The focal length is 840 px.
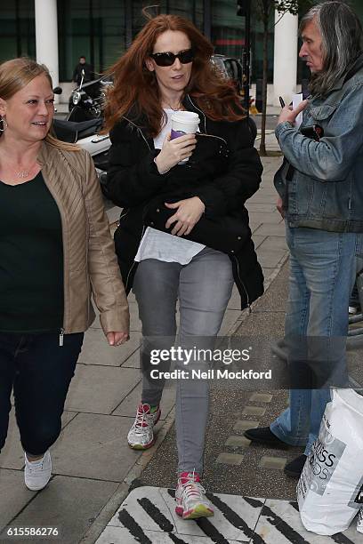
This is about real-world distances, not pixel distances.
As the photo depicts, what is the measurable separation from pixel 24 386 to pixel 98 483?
0.75 meters

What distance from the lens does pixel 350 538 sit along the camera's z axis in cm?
337

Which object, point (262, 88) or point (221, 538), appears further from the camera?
point (262, 88)

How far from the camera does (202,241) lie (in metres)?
3.51

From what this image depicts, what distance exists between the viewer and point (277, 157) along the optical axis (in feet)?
55.8

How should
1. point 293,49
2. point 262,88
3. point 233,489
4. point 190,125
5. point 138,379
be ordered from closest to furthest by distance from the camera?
point 190,125 < point 233,489 < point 138,379 < point 262,88 < point 293,49

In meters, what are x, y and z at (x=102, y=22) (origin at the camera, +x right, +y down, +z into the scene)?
(-3.66, -11.60, 38.97)

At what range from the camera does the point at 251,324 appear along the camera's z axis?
630cm

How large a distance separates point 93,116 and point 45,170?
10435 millimetres

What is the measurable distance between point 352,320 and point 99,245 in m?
2.75

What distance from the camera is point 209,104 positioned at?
359 cm

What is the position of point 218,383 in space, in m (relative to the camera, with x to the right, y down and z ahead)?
(0.21, 0.63, 4.72)

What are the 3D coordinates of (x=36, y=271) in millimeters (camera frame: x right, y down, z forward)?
(-560, -2, 3227)

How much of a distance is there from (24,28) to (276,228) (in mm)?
32997

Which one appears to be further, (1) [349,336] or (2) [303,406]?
(1) [349,336]

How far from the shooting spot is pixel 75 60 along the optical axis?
128 ft

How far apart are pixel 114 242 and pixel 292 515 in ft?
4.57

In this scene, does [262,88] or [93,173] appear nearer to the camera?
[93,173]

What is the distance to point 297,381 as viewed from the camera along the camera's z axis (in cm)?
407

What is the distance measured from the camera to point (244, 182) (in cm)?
354

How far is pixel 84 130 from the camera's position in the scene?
1177cm

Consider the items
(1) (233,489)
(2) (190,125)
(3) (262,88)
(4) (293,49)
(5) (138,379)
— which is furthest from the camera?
(4) (293,49)

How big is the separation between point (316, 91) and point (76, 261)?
1.28 m
